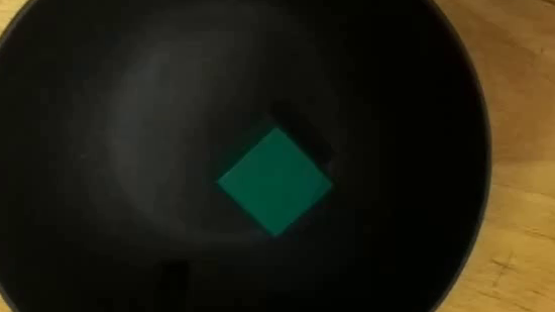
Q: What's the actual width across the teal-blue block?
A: about 0.032 m
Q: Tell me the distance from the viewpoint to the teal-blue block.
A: about 0.278 m
